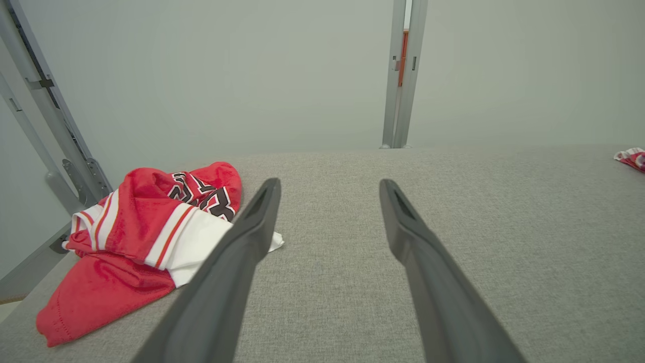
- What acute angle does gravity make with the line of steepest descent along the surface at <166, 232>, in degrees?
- 48 deg
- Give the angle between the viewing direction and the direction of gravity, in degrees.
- 55 deg
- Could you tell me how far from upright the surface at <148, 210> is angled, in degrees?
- 74 deg
